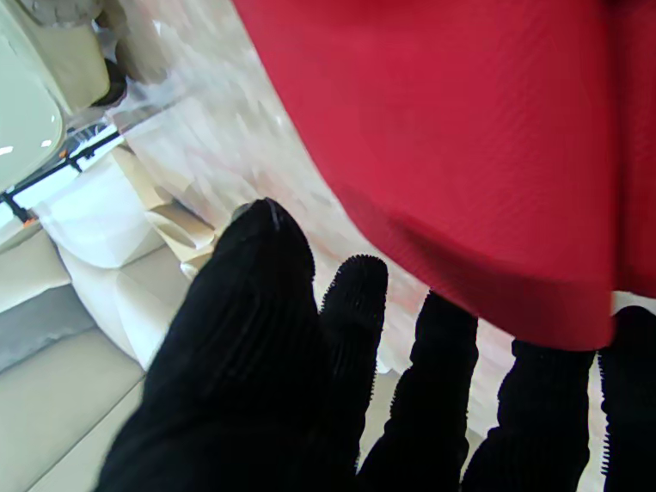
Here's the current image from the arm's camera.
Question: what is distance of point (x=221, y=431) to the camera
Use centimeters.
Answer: 5.5 cm

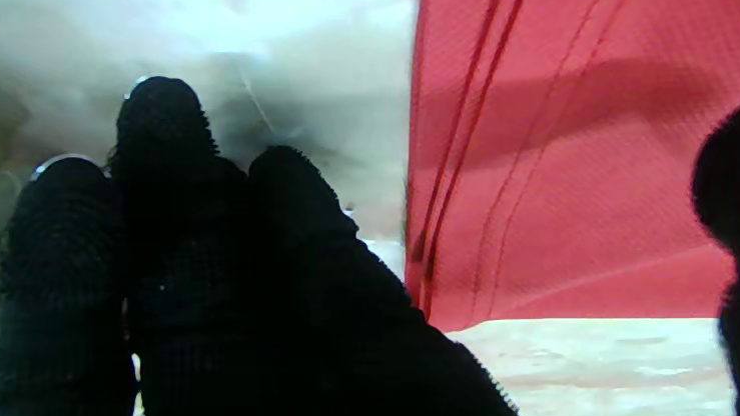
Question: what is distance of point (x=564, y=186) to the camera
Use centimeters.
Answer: 15.5 cm

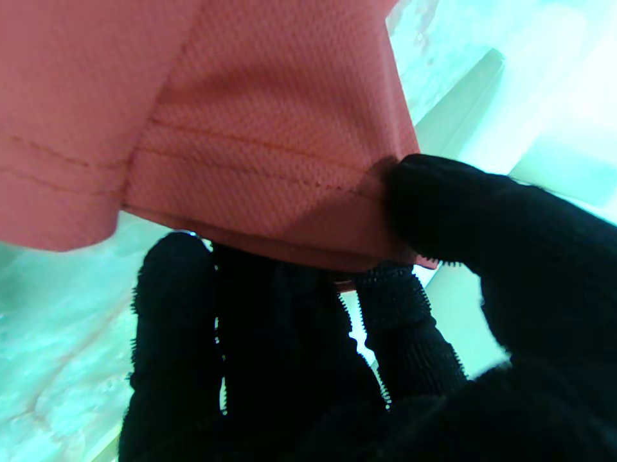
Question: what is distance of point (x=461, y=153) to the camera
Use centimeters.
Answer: 46.6 cm

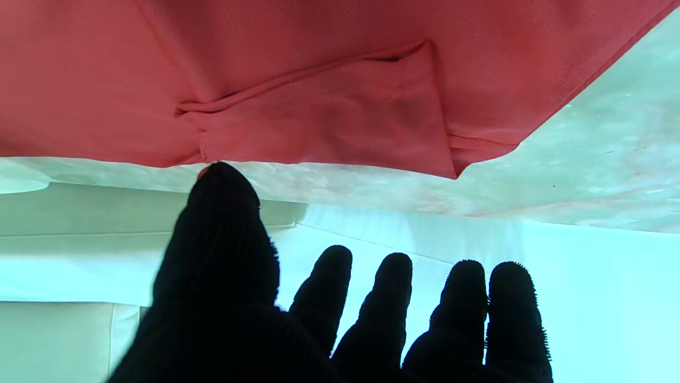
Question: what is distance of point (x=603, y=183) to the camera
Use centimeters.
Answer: 22.4 cm

